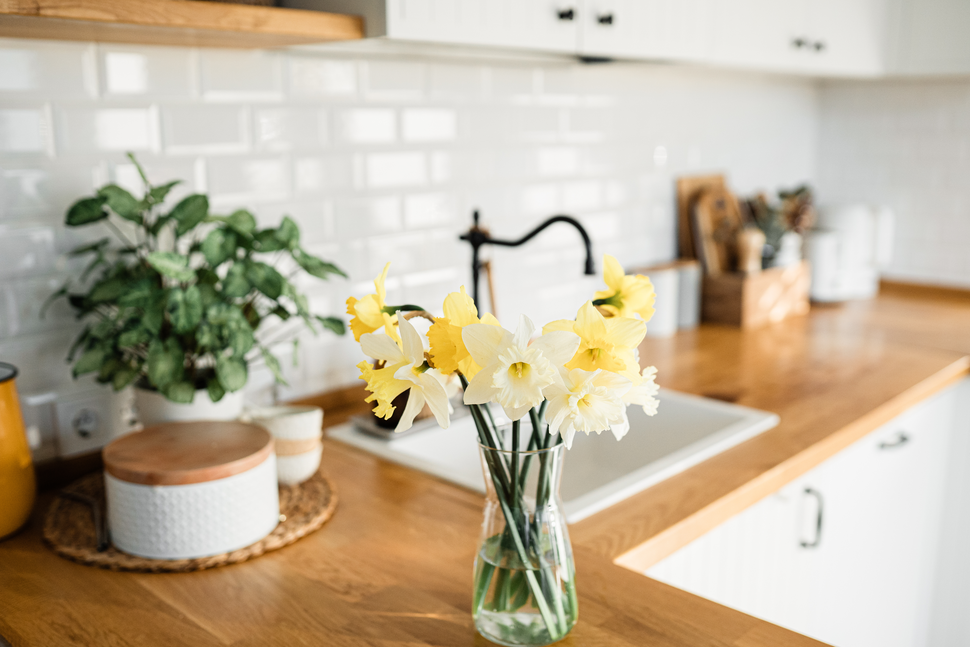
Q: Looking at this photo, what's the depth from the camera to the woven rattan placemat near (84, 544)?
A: Around 1.39 metres.
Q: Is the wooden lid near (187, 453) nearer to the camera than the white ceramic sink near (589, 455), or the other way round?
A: The wooden lid.
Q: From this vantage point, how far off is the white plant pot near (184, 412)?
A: Around 1.50 metres.
